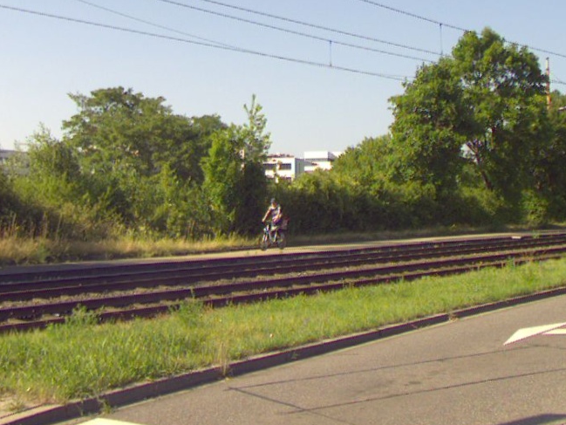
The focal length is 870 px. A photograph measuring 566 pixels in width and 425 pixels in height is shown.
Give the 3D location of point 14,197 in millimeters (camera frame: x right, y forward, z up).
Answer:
(-8776, 27355, 457)

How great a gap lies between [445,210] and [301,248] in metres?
20.1

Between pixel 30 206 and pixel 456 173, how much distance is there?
1101 inches

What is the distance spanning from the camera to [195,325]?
10421 millimetres

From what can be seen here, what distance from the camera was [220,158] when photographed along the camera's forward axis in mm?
35192

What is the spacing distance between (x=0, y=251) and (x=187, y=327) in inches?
654

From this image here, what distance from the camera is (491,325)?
11.3 meters

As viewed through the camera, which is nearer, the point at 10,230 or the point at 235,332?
the point at 235,332

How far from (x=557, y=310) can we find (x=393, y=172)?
35797 mm

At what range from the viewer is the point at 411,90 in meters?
49.2

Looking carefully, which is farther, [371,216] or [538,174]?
[538,174]

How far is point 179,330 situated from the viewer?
9.38 metres

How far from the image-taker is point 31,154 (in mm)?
31774

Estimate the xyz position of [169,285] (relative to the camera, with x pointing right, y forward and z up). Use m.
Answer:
(-2.45, 18.42, -1.51)

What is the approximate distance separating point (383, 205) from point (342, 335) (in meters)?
34.1

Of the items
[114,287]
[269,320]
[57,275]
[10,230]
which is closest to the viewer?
[269,320]

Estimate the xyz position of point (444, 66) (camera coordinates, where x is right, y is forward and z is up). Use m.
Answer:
(8.62, 49.41, 7.71)

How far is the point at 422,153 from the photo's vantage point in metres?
48.0

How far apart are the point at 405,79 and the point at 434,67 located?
1.89 m

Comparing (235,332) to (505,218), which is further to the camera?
(505,218)

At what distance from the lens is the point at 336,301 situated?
1320cm

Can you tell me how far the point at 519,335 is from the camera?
34.0ft

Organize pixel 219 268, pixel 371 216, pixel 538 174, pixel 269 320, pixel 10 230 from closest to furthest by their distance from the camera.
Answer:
1. pixel 269 320
2. pixel 219 268
3. pixel 10 230
4. pixel 371 216
5. pixel 538 174
